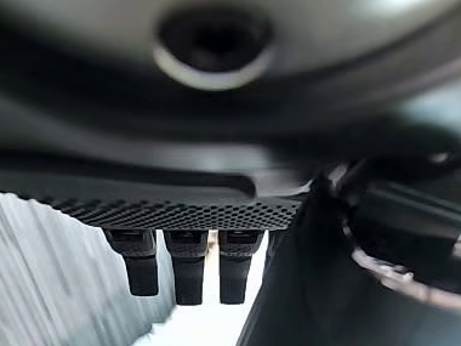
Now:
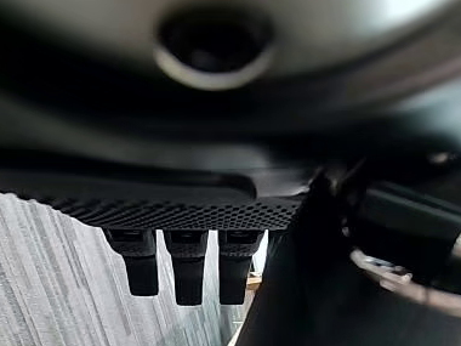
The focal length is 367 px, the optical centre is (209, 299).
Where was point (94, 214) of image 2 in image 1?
on the gripper
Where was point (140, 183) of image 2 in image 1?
on the gripper
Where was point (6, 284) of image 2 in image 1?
out of view
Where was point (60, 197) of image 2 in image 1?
on the gripper
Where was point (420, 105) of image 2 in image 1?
on the gripper
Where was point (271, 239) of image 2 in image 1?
on the gripper
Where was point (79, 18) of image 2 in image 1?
on the gripper
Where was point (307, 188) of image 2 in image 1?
on the gripper
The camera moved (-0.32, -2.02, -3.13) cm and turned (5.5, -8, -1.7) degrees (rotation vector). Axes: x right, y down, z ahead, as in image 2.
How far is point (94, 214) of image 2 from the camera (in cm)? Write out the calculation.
Same point in image 1: it moves with the camera, so can't triangulate
Depth ≈ 8.5 cm
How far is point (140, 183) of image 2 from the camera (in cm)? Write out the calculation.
Same point in image 1: it moves with the camera, so can't triangulate
Depth ≈ 6.5 cm
